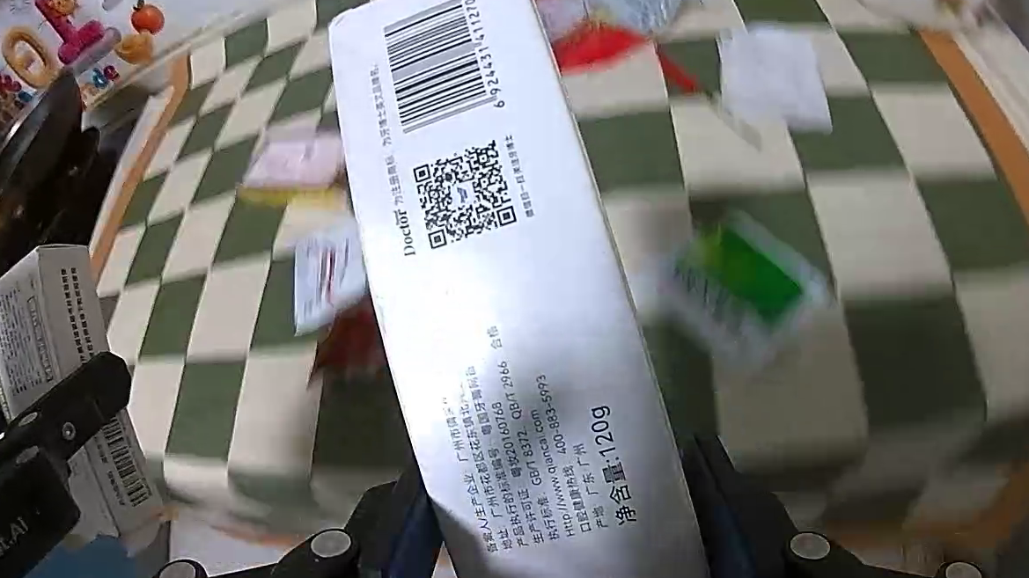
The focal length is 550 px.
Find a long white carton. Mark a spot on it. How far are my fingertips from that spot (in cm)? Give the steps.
Where the fingertips would meet: at (572, 452), depth ~ 12.9 cm
Long white carton: at (521, 372), depth ~ 9.4 cm
Ahead = object depth - fingertip depth = 9.4 - 12.9 = -3.5 cm
Right of the fingertips ~ -0.9 cm
Down from the fingertips ~ -2.4 cm
Distance = sqrt(ahead**2 + right**2 + down**2) = sqrt((-3.5)**2 + (-0.9)**2 + (-2.4)**2) = 4.3 cm
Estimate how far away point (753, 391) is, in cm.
24.9
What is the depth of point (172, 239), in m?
0.404
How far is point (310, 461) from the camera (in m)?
0.277
